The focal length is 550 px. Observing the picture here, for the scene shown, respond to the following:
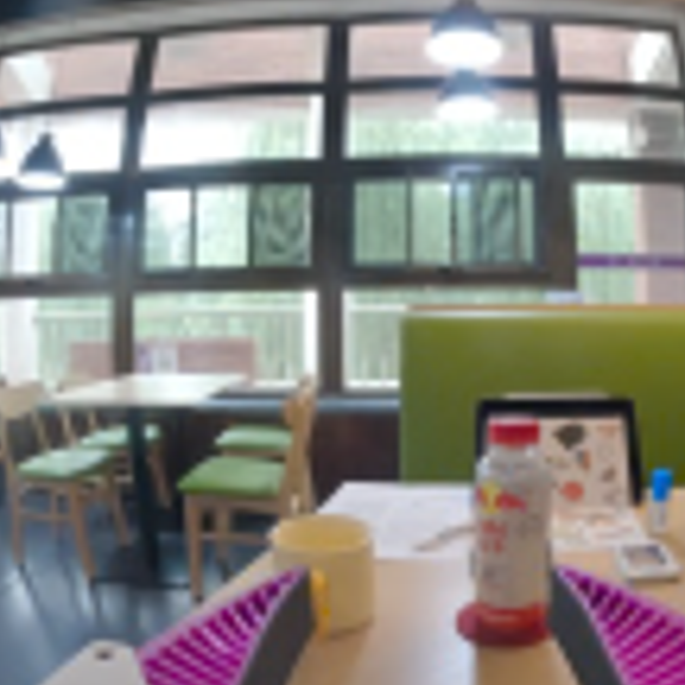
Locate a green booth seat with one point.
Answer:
(643, 371)

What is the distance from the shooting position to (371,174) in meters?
3.092

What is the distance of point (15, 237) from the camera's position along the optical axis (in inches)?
126.56

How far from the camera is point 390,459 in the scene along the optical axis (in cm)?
293.3

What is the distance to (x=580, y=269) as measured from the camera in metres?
2.845

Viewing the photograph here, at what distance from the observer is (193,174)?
3.186 meters

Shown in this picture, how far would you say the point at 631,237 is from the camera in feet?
9.103

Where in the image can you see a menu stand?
[554, 453]

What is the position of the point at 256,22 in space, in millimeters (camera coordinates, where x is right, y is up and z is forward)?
(-626, 2034, 3097)

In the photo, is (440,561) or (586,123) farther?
(586,123)

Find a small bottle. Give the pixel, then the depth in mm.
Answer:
[510,548], 391 mm

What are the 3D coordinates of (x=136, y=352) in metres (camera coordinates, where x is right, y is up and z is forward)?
(-1.298, -0.051, 3.300)

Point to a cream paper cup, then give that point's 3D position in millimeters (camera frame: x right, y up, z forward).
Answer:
(326,567), at (-17, -174, 408)

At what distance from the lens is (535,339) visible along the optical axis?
126.7 centimetres

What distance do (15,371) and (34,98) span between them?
1.852 m

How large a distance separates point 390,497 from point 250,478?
4.125ft

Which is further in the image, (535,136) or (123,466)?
(535,136)

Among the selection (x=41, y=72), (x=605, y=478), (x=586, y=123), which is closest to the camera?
(x=605, y=478)

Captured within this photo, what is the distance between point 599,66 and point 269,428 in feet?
9.346

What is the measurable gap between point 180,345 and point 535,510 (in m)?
3.102

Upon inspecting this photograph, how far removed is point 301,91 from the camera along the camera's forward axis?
3108 millimetres
